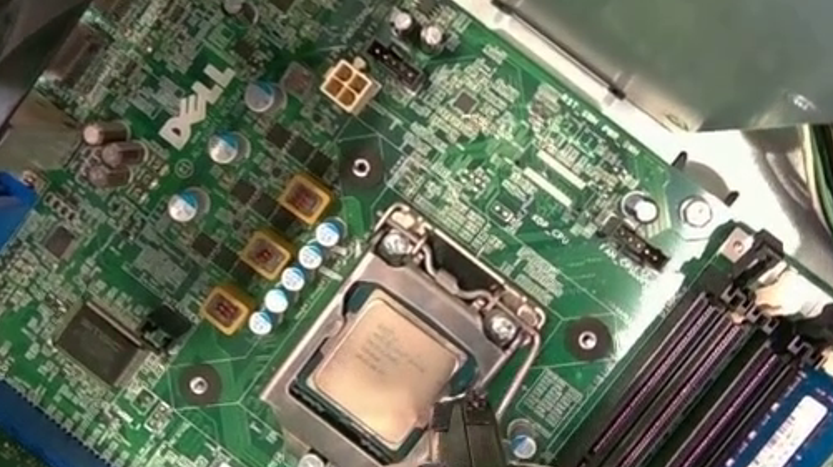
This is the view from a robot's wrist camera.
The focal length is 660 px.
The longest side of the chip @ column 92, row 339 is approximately 2.2 cm.
